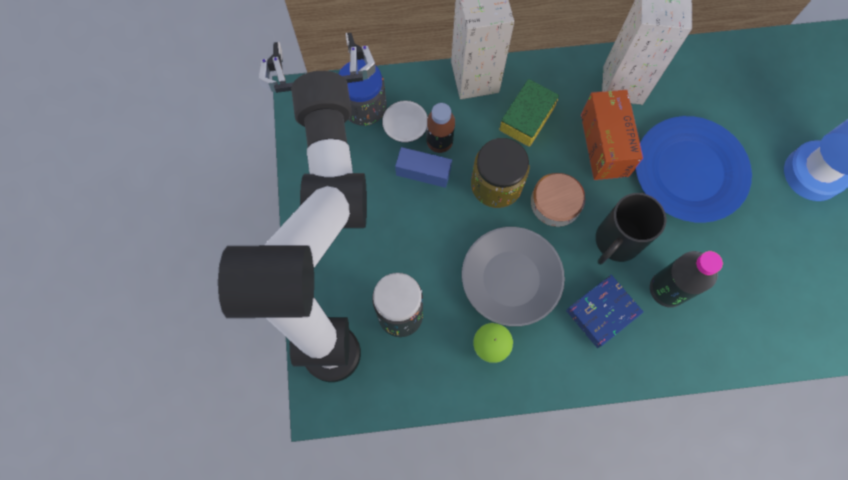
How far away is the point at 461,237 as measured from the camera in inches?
42.43

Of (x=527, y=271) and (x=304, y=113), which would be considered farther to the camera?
(x=527, y=271)

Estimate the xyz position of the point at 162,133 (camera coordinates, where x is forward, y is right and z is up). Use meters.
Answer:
(2.054, -0.825, 0.336)

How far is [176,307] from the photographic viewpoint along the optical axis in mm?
1888

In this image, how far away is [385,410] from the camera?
995mm

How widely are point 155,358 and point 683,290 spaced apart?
4.829ft

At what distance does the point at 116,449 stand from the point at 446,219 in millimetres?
1263

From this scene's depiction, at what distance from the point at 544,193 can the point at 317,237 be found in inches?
20.20

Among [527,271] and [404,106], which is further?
[404,106]

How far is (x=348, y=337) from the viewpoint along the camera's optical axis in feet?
2.994

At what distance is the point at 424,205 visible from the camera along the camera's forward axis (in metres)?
1.094

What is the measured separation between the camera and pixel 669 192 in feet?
3.597

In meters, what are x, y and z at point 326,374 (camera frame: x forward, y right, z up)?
(0.976, -0.146, -0.202)

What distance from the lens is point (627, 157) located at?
1037 mm

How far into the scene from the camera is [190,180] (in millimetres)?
2006

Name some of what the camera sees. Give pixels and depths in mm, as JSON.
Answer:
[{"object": "mug", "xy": [635, 223], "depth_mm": 1075}, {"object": "box", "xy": [646, 46], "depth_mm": 993}]

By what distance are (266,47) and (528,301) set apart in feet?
4.903

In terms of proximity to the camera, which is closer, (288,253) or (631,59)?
(288,253)
